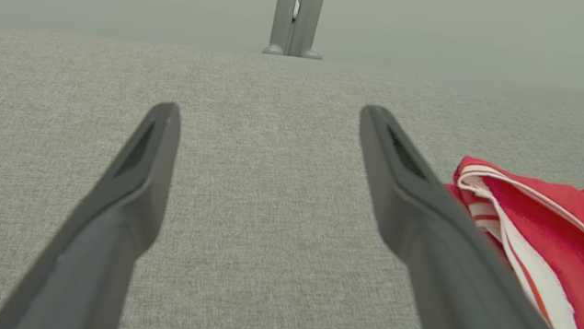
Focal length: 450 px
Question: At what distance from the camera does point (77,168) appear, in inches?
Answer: 10.2 in.

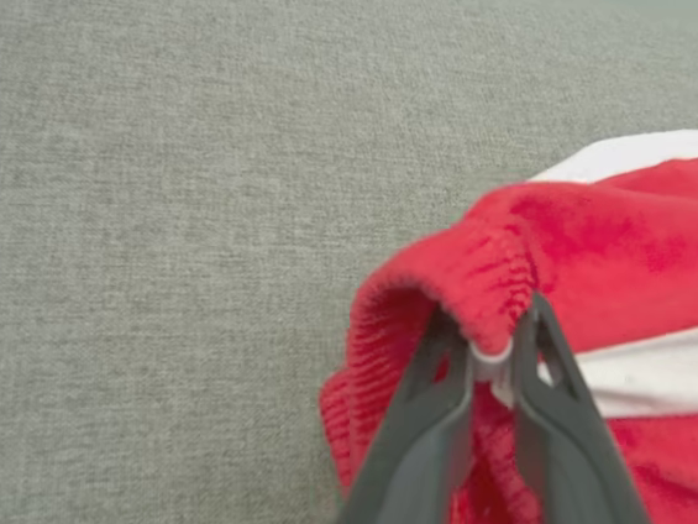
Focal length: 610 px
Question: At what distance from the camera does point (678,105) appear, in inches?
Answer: 9.8 in.

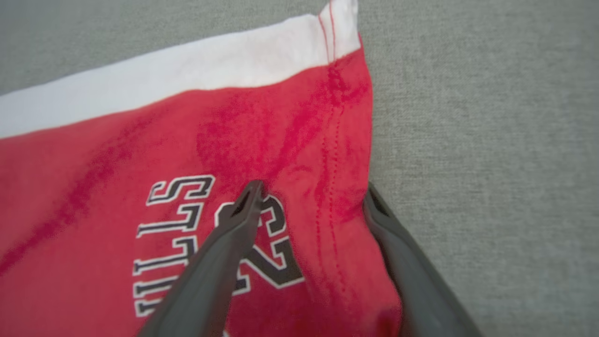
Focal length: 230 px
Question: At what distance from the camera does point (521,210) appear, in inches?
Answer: 3.4 in.

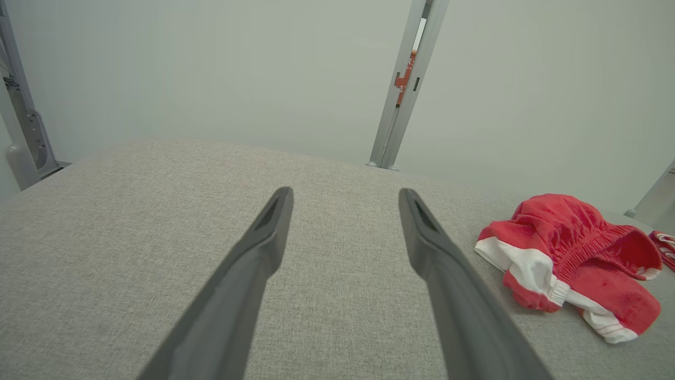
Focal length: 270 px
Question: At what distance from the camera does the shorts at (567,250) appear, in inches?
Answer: 9.8 in.

